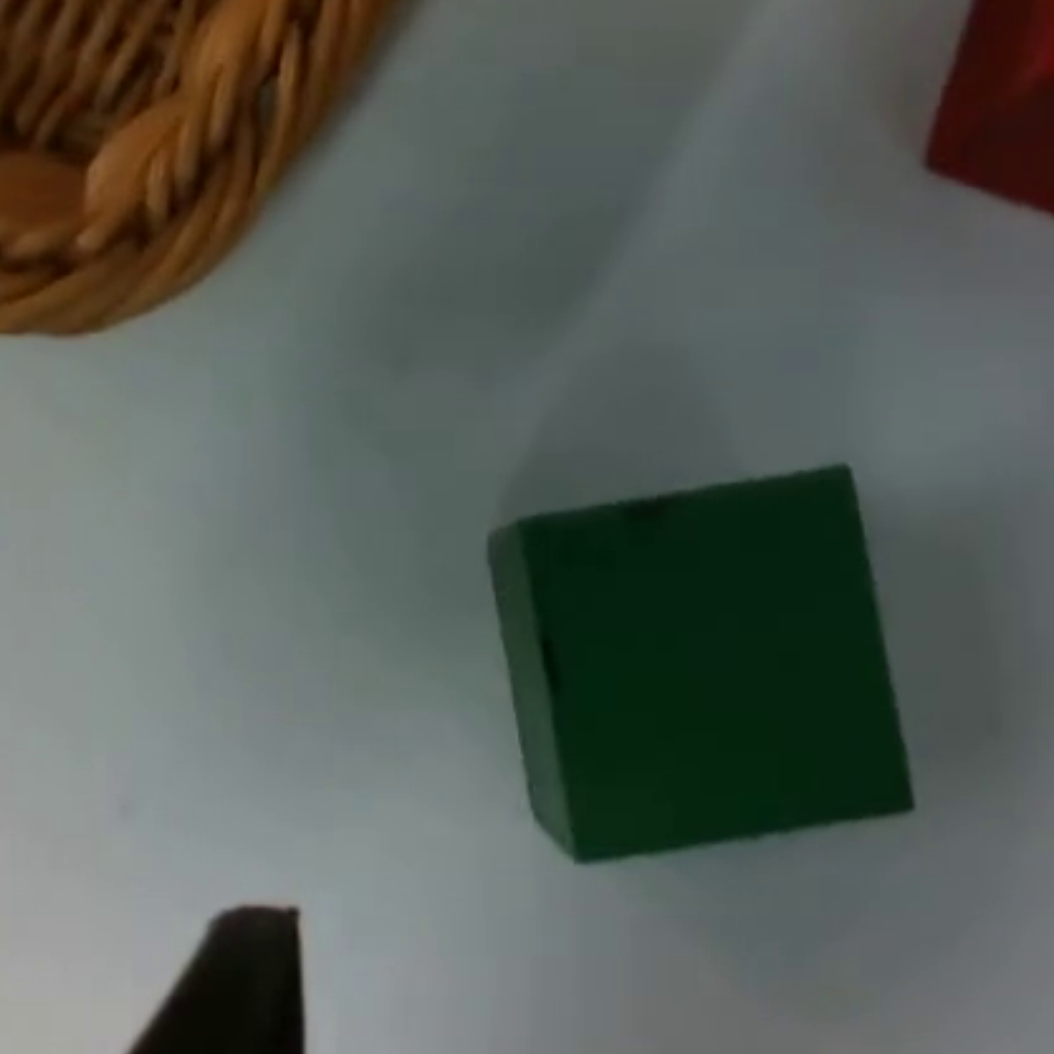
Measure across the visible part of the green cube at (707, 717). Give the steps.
Physical size ≈ 5.0 cm
Endpoints: (670, 494), (728, 841)
Apparent size = √((728 - 670)² + (841 - 494)²) = 352 px
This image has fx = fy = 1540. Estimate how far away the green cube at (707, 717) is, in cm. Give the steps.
Distance = focal length × physical size / apparent size = 1540 × 5.0 / 352 = 21.9 cm
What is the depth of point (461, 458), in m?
0.267
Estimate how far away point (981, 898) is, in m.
0.267
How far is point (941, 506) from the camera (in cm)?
26.9
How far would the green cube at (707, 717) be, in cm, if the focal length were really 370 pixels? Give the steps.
Distance = focal length × physical size / apparent size = 370 × 5.0 / 352 = 5.3 cm
